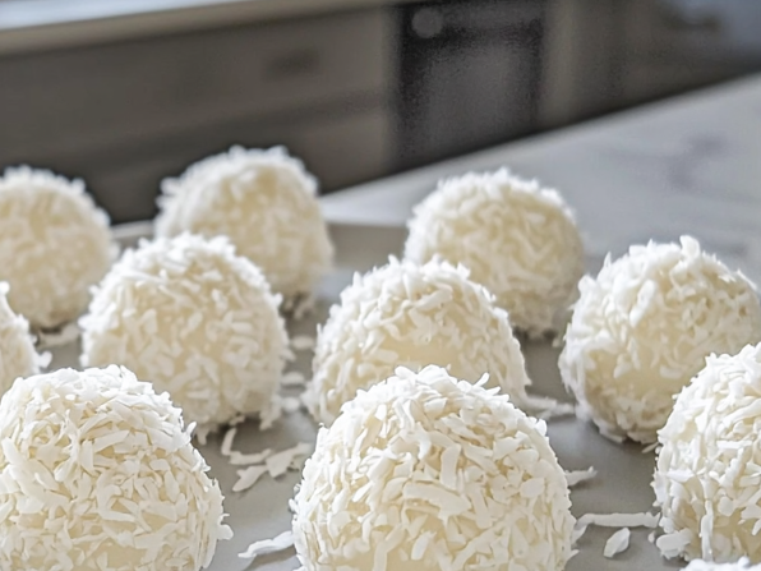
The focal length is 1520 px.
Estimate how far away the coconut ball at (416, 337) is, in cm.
24.8
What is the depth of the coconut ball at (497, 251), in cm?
28.8
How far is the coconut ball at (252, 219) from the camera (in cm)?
30.5
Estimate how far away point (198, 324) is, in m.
0.255
